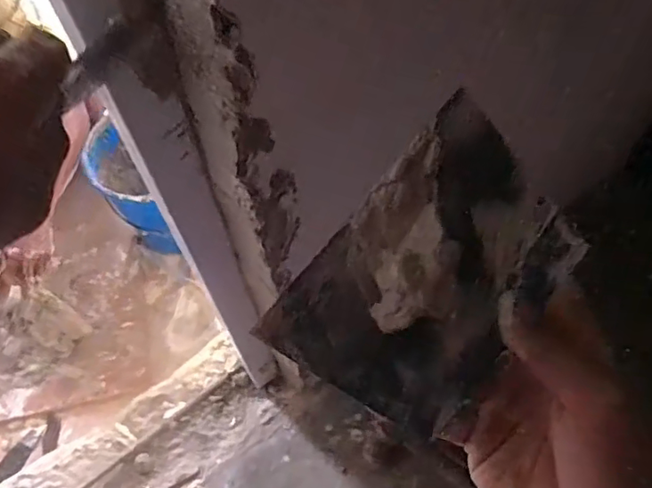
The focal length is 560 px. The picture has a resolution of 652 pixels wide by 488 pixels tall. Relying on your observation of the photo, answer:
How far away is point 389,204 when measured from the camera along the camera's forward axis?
10.01 inches

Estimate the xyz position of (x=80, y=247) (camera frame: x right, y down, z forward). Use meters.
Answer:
(-0.550, 0.007, 1.246)

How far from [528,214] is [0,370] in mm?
1141

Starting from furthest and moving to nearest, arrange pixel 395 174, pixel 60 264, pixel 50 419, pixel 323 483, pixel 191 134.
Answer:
pixel 60 264 → pixel 50 419 → pixel 323 483 → pixel 191 134 → pixel 395 174

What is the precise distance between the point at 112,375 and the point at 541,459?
3.256 feet

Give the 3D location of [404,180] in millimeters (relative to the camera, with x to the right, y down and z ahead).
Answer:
(36, -29, 255)

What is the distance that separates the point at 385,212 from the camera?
254 millimetres

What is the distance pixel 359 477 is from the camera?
2.373 ft

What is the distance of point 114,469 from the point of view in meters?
0.75

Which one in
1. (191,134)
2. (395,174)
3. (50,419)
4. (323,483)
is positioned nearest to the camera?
(395,174)

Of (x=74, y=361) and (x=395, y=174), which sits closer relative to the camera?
(x=395, y=174)

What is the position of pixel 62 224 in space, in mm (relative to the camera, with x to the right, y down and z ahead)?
(-583, -42, 1231)

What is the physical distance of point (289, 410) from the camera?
0.77m

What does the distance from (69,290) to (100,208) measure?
19.3 centimetres

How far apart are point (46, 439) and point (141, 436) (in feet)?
1.29

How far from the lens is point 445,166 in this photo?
0.846 ft

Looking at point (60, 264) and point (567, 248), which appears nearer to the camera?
point (567, 248)

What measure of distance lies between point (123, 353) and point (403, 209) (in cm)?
98.5

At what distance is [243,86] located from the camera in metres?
0.29

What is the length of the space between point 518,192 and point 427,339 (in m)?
0.08

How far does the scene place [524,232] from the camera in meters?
0.27

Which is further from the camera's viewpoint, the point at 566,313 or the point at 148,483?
the point at 148,483

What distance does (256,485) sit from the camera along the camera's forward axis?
2.371ft
